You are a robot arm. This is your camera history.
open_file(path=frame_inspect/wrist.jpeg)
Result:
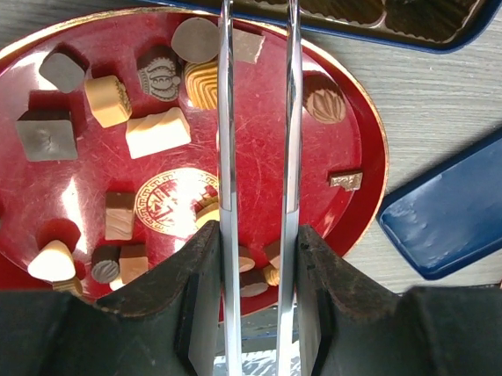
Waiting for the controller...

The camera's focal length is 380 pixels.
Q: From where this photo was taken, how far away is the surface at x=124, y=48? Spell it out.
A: Twenty centimetres
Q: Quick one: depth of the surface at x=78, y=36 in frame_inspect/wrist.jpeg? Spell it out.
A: Nineteen centimetres
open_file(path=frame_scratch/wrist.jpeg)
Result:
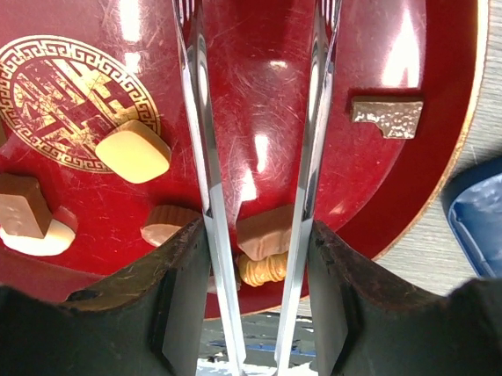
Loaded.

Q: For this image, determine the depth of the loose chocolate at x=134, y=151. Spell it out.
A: Sixteen centimetres
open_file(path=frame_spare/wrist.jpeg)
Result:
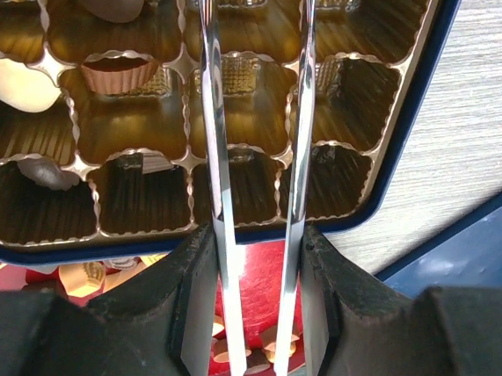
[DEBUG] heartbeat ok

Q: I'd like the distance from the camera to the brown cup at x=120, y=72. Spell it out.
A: Fifteen centimetres
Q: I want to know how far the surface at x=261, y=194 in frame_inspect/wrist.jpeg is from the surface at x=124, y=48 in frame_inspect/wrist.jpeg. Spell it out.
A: Fourteen centimetres
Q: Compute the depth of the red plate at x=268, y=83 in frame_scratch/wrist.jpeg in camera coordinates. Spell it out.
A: Fifteen centimetres
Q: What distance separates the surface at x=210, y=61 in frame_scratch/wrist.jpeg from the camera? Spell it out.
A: Fourteen centimetres
